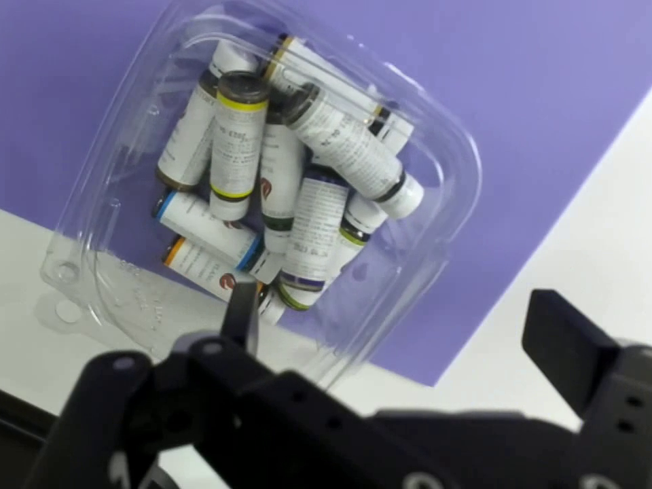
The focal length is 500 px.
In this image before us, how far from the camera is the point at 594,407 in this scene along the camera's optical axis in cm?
9.3

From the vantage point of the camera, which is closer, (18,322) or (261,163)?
(261,163)

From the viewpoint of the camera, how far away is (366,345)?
13.28 inches

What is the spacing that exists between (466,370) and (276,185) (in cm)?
18.4

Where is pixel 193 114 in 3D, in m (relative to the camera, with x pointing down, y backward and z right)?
(-0.066, -0.250, -0.067)

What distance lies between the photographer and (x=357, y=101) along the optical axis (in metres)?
0.244

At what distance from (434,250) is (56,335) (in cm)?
27.5

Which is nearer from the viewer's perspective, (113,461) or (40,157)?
(113,461)

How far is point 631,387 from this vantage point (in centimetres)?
9.9

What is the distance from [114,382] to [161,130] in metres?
0.210

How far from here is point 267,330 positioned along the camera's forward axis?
0.336 m

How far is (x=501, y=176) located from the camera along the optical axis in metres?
0.281

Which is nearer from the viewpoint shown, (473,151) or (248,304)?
(248,304)

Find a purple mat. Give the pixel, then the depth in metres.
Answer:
(542,102), 0.262 metres

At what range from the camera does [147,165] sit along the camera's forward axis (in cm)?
29.0

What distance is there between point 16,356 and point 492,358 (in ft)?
1.140

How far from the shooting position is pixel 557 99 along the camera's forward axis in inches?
10.26

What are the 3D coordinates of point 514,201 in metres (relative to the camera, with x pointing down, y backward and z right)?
(-0.024, -0.286, 0.106)
